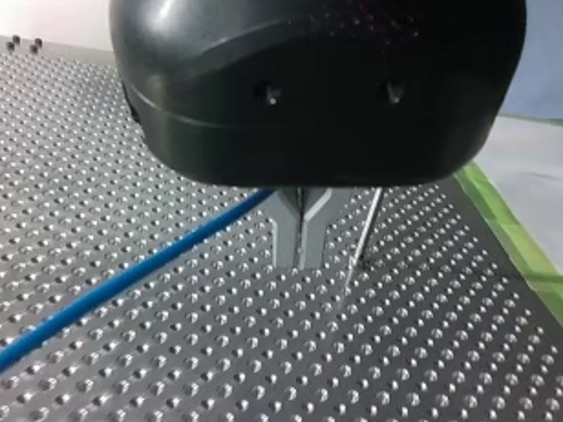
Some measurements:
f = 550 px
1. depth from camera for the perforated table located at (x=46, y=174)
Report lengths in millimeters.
490
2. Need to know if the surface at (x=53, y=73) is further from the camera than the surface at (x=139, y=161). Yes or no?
Yes
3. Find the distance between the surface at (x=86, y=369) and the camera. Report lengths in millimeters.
319
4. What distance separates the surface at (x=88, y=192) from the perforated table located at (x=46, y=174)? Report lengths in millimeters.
47
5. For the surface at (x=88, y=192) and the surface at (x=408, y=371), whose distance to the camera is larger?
surface at (x=88, y=192)
